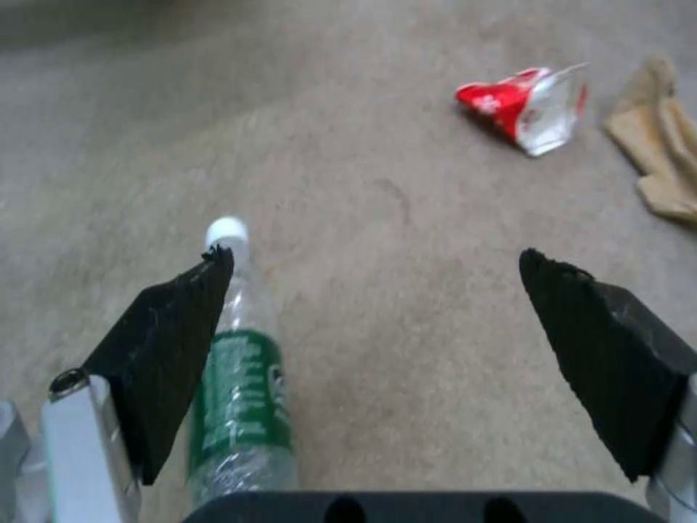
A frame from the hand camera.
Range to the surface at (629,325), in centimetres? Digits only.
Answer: 8.6
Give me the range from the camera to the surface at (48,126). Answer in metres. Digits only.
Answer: 0.324
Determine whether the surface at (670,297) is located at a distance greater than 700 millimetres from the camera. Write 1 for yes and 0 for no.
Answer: 0
